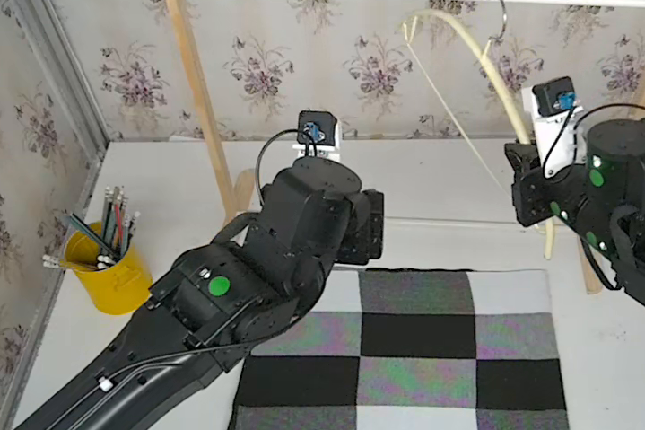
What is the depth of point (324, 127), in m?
0.59
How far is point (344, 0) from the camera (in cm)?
106.9
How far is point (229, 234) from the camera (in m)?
0.52
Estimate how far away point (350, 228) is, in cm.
61.8
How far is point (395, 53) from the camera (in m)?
1.15
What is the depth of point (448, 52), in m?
1.14
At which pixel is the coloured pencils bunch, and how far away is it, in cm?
(111, 245), 96.2 cm
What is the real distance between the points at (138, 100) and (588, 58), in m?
0.82
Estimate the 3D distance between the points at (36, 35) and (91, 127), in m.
0.21
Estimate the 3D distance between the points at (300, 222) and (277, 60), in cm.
73.2
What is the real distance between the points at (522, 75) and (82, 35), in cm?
76.8
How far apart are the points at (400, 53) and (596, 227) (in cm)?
64.9
